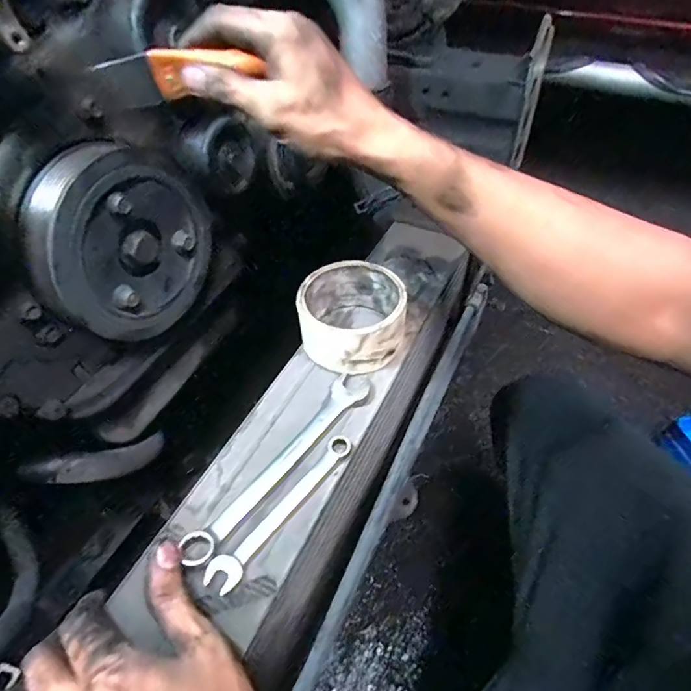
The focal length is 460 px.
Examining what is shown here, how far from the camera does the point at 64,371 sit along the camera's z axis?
15.05 inches

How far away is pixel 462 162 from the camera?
12.27 inches

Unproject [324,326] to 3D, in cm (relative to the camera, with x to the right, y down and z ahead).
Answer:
(-1.7, -1.5, 36.2)

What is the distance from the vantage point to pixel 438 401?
457mm

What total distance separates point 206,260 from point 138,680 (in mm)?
329

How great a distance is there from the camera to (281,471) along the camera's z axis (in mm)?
335

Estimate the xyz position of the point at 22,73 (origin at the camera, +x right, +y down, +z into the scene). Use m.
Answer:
(-0.217, -0.183, 0.310)

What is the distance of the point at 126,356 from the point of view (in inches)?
16.91

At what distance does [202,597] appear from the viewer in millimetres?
282

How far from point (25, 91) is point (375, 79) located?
1.165 ft

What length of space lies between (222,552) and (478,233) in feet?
0.907

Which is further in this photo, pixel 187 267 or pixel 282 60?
pixel 187 267

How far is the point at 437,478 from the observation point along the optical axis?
0.889 meters

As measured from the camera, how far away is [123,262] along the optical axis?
1.203ft

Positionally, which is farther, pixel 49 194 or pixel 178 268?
pixel 178 268

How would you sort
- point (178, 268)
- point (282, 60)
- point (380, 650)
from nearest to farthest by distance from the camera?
1. point (282, 60)
2. point (178, 268)
3. point (380, 650)

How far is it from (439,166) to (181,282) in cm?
24.7

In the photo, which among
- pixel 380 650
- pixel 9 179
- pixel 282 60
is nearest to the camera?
pixel 282 60

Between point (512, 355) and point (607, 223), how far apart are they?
72.2 centimetres

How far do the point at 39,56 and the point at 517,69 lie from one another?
0.486m

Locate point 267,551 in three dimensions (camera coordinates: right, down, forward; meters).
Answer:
(-0.051, 0.133, 0.298)

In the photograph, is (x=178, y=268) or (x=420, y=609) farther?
(x=420, y=609)

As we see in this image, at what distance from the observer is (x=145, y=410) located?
482mm
